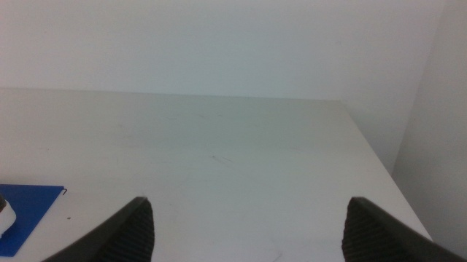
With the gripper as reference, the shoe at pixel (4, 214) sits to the left.
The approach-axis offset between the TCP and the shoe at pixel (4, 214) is 16.6 cm.
